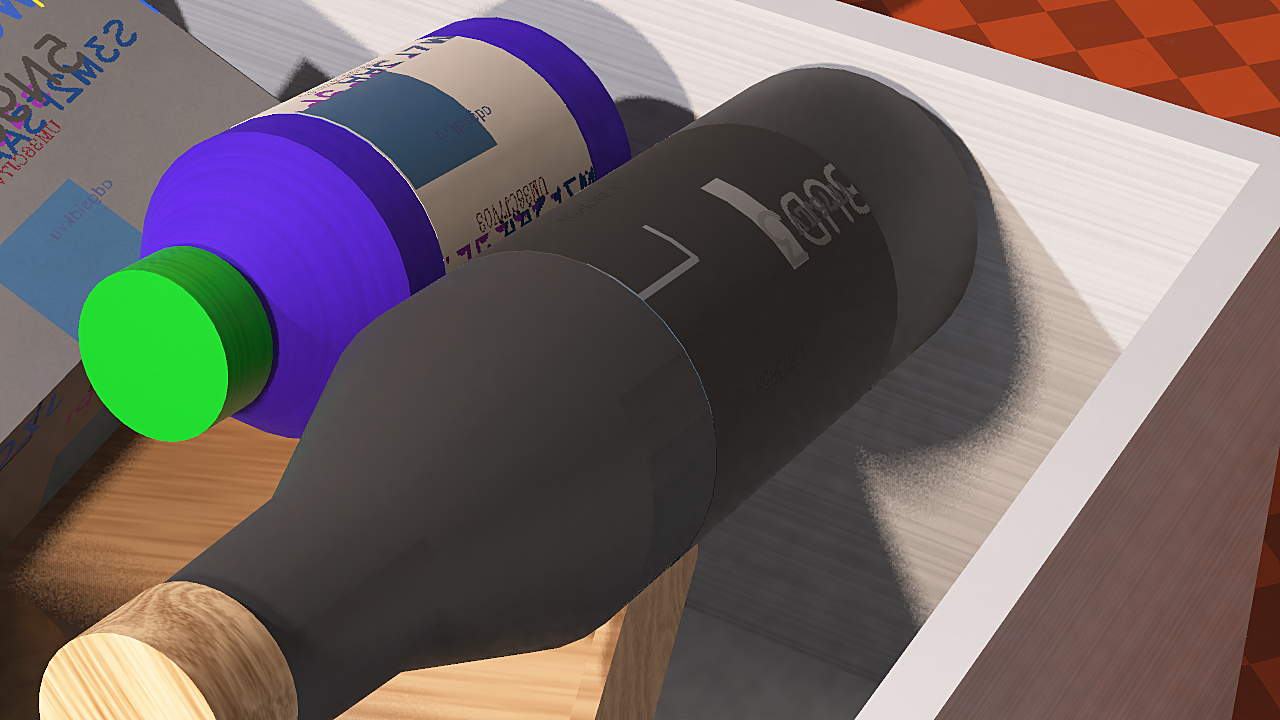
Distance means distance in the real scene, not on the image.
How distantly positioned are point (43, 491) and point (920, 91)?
0.191m

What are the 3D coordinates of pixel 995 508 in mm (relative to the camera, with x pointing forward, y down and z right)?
(631, 31, 74)

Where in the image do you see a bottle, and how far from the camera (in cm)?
(337, 222), 51.2 cm

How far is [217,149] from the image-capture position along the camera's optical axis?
0.523m

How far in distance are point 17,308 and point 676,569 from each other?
133mm

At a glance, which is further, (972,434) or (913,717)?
(972,434)

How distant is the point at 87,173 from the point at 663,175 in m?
0.124

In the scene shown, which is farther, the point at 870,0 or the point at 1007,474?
the point at 870,0

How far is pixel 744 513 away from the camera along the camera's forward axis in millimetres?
671

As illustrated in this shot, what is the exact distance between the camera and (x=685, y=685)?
68.0 cm

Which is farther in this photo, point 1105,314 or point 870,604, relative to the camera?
point 870,604

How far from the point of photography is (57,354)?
56.0 centimetres

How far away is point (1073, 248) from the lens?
0.581m

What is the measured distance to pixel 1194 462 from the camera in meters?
0.535

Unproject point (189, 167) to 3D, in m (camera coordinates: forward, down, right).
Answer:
(0.525, -0.033, -0.078)

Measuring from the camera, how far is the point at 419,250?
1.708 ft

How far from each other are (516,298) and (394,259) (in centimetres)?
5.2

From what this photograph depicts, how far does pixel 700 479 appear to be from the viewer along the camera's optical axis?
0.480m
